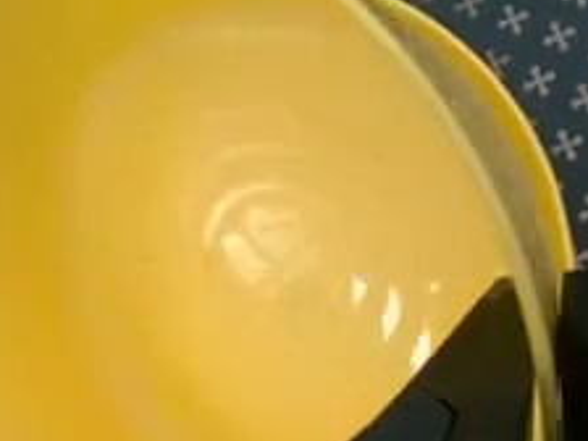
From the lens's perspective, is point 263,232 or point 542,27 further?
point 542,27

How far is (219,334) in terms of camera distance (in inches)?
6.06

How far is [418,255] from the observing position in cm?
13.3

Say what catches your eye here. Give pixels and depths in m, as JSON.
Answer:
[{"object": "plain yellow bowl", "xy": [114, 213], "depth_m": 0.159}]

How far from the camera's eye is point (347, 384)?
0.463 feet

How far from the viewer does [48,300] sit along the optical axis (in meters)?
0.164

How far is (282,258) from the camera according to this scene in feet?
0.481

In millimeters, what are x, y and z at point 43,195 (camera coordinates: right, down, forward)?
(-43, -5, 161)

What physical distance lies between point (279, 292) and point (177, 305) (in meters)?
0.020

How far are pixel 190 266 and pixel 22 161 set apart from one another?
35mm

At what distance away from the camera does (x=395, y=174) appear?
0.132 metres

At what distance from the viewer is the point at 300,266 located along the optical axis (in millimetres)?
145

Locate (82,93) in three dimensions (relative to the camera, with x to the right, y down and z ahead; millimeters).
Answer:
(-35, -22, 154)

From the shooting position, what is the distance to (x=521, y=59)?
0.183 m

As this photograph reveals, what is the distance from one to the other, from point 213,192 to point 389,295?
3.6cm

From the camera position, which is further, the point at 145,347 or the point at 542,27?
the point at 542,27

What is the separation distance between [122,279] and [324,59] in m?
0.057
